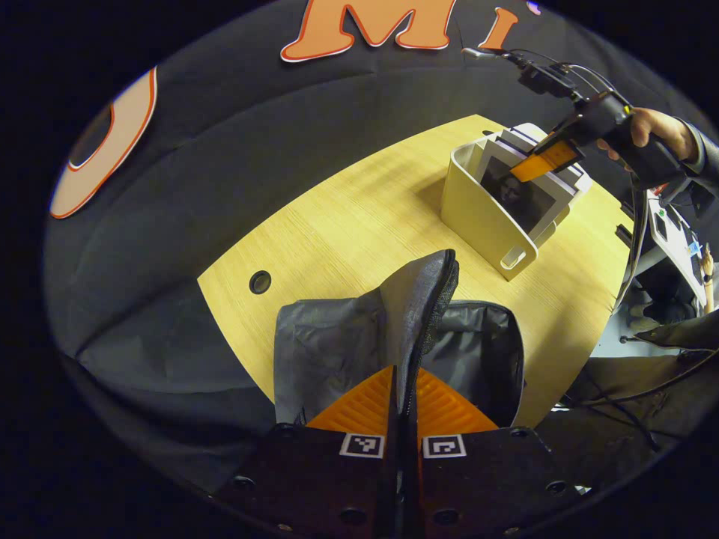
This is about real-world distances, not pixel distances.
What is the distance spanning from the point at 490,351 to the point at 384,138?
632 millimetres

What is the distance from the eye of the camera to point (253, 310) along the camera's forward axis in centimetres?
46.6

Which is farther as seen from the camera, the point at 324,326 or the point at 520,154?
the point at 324,326

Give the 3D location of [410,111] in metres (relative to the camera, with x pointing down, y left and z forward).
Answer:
(-0.488, -0.113, 0.508)

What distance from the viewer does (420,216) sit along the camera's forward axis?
0.509 metres

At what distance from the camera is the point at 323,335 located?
39.8 cm

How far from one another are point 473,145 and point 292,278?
1.523 ft

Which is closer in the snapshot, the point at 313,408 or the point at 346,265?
the point at 313,408

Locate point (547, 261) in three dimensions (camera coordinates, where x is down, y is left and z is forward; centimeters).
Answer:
(-2.4, -42.0, 41.8)

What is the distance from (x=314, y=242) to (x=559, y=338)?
1.892 feet

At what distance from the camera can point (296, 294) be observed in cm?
46.7

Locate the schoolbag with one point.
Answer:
(401,344)

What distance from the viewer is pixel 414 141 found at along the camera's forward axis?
63.4 centimetres

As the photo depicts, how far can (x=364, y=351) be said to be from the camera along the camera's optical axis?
375mm

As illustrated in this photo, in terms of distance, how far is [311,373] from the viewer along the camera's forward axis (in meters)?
0.372

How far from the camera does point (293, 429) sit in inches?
2.60

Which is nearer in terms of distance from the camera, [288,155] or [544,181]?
[544,181]
